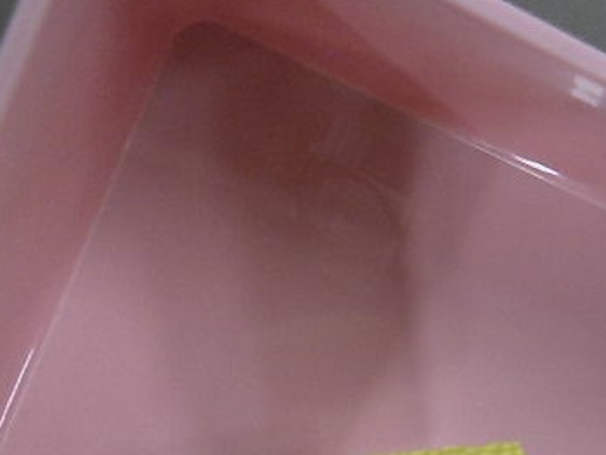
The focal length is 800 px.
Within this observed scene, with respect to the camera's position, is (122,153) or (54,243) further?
(122,153)

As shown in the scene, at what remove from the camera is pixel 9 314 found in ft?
0.623

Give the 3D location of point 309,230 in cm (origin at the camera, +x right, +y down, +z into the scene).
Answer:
(0.2, 0.1, 23.2)

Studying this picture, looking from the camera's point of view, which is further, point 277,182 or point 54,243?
point 277,182

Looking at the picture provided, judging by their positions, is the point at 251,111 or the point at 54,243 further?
the point at 251,111

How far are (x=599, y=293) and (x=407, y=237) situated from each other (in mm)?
62

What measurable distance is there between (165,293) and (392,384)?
7.2cm

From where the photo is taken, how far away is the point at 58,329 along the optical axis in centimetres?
23.0

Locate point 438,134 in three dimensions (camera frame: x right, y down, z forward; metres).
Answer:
(0.039, -0.027, 0.231)

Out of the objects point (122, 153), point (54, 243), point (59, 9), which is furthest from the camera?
point (122, 153)

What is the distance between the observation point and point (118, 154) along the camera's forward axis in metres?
0.225

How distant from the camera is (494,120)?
7.84 inches

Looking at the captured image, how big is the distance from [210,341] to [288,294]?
0.026 meters

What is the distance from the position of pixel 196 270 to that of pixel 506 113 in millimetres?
98

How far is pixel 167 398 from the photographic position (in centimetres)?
23.4

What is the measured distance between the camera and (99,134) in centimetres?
19.9

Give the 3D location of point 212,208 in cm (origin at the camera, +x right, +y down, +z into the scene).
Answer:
(-2.6, -0.5, 22.9)

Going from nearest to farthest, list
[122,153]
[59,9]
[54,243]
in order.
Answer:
[59,9] < [54,243] < [122,153]

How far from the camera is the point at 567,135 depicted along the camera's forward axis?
7.02 inches

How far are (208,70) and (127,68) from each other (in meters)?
0.031

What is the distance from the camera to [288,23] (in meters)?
0.194

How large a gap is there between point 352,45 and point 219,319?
9.0 centimetres

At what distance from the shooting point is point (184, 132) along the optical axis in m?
0.227
